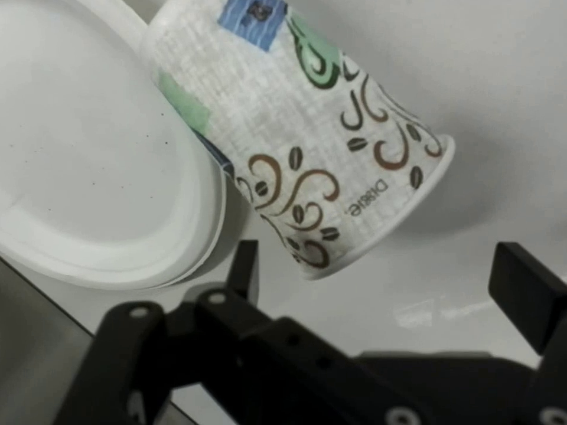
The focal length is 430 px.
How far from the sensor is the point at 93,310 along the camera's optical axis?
381 millimetres

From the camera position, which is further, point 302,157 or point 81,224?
point 81,224

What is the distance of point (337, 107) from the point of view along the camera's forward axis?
0.151 metres

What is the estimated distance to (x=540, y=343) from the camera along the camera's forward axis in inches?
5.09

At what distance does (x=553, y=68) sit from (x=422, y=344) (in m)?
0.193

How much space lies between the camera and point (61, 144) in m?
0.281

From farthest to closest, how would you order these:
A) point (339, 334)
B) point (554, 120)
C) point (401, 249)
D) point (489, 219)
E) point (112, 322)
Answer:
point (339, 334)
point (401, 249)
point (489, 219)
point (554, 120)
point (112, 322)

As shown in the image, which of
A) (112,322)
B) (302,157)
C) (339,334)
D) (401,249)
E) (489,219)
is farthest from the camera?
(339,334)

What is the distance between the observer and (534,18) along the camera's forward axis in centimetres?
17.6

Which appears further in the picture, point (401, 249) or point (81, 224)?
point (81, 224)

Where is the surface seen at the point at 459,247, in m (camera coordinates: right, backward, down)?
(0.101, -0.247, 0.020)

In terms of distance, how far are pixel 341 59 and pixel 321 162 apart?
3.8 cm

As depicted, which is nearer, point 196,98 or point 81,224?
point 196,98

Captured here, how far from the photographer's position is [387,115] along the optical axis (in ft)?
0.506

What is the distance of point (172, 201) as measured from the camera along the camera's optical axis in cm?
28.2

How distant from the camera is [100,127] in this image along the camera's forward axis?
0.265m

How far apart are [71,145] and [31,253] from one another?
0.338ft

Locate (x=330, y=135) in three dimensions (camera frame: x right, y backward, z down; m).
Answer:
(0.016, -0.151, -0.027)

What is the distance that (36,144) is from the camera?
0.939ft

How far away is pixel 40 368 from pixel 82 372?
13.24 inches

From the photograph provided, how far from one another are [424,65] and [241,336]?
158 millimetres

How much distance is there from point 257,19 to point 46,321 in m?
0.346

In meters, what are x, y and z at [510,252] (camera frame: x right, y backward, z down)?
(0.077, -0.145, 0.013)
